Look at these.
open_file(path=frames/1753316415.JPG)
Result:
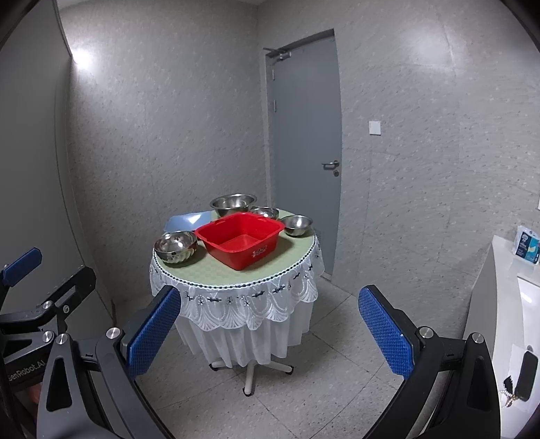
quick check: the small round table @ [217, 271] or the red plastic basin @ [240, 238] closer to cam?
For the small round table @ [217, 271] versus the red plastic basin @ [240, 238], closer to the camera is the small round table.
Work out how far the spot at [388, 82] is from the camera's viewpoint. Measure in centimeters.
The depth of the spot at [388, 82] is 103.3 cm.
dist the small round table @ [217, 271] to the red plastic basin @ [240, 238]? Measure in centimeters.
Between the small round table @ [217, 271] and the red plastic basin @ [240, 238], the distance is 20.4 cm.
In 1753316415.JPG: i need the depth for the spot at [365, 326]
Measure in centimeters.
The spot at [365, 326] is at a depth of 137.8 cm.
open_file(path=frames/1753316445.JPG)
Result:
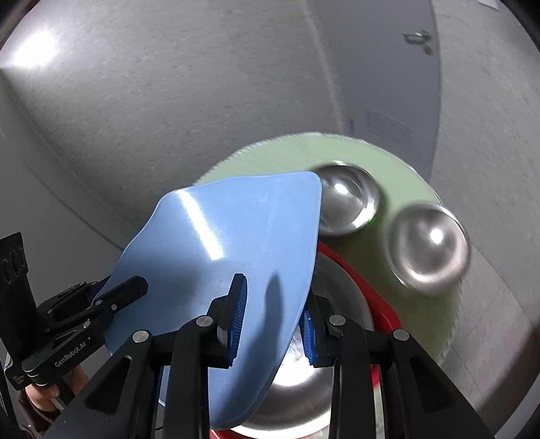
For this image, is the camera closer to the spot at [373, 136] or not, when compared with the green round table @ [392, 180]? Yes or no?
no
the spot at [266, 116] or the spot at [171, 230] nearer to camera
Of the two, the spot at [266, 116] and the spot at [171, 230], the one nearest the camera is the spot at [171, 230].
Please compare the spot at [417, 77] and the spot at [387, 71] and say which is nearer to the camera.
Between the spot at [417, 77] and the spot at [387, 71], the one that comes first in depth is the spot at [417, 77].
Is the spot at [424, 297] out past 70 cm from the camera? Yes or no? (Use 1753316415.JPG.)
yes
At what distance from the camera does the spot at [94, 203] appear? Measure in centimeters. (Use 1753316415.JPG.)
The camera's distance to the spot at [94, 203] comes out to 130.2 cm.
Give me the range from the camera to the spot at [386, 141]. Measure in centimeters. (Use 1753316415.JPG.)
The estimated depth of the spot at [386, 141] from the camera is 120.4 cm.
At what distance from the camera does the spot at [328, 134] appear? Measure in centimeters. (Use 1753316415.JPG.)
The distance between the lens and the spot at [328, 134] is 162.1 cm.
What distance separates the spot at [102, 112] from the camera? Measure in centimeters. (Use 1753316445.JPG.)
Seen from the camera, the spot at [102, 112] lies at a depth of 88.1 cm.
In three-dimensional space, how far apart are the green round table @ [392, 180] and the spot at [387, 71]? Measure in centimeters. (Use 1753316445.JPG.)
The spot at [387, 71] lies at a distance from the green round table @ [392, 180] of about 112.9 cm.
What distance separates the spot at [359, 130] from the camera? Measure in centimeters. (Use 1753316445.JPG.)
The camera's distance to the spot at [359, 130] comes out to 158.5 cm.
